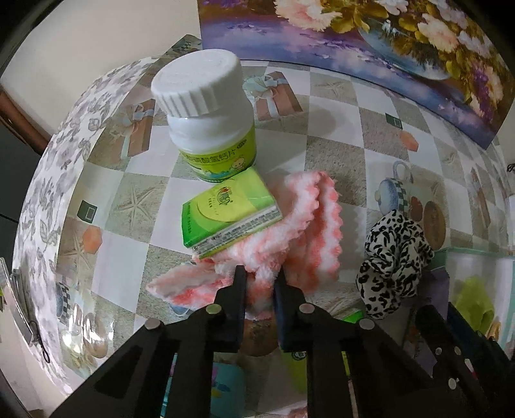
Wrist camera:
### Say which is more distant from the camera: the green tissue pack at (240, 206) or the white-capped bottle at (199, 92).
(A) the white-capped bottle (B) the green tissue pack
(B) the green tissue pack

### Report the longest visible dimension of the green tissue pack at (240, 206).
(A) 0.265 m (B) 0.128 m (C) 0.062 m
(C) 0.062 m

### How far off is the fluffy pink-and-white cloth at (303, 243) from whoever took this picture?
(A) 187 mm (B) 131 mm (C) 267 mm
(B) 131 mm

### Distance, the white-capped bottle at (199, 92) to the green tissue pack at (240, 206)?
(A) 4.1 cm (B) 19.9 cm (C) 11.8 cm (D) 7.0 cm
(D) 7.0 cm

